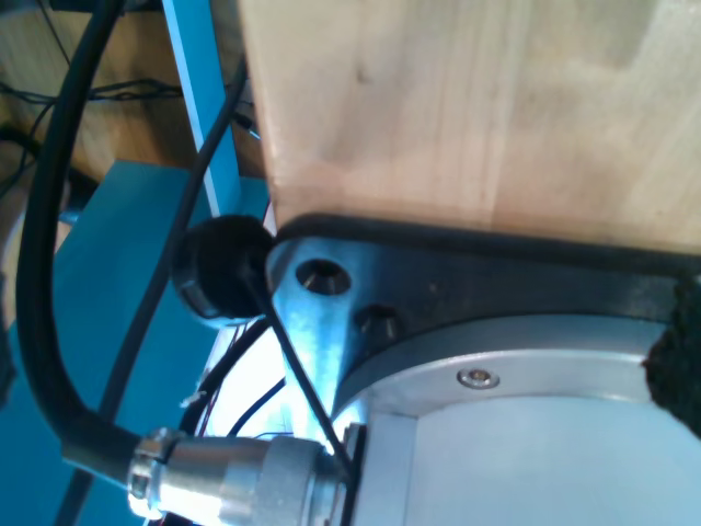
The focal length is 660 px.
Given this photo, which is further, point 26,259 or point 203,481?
point 26,259

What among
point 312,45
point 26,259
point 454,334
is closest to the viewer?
point 312,45

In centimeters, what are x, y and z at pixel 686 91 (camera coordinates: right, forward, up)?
(5.1, 10.2, 2.7)

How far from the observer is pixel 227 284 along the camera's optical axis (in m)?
0.151

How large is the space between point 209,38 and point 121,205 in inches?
14.91

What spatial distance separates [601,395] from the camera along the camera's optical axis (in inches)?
5.18

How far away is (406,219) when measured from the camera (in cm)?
13.3

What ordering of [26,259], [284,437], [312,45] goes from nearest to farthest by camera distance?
[312,45], [284,437], [26,259]

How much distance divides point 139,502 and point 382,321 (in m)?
0.072

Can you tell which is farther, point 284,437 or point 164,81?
point 164,81

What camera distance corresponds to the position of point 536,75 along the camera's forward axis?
0.343ft

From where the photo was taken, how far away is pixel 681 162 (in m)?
0.111

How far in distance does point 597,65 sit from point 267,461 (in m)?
0.107

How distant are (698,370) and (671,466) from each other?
0.018 meters

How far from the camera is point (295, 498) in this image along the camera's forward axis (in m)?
0.145

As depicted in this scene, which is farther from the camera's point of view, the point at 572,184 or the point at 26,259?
the point at 26,259

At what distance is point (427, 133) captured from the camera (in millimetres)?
116

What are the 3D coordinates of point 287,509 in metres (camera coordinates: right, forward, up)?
(-0.013, 0.145, -0.052)

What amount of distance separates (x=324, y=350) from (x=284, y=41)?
0.079 meters

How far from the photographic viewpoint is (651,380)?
0.129 metres

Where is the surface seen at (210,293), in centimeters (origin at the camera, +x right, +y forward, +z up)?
(-3.1, 14.9, -0.6)

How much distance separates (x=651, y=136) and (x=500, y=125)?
0.024 metres

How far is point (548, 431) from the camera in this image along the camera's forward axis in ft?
0.419
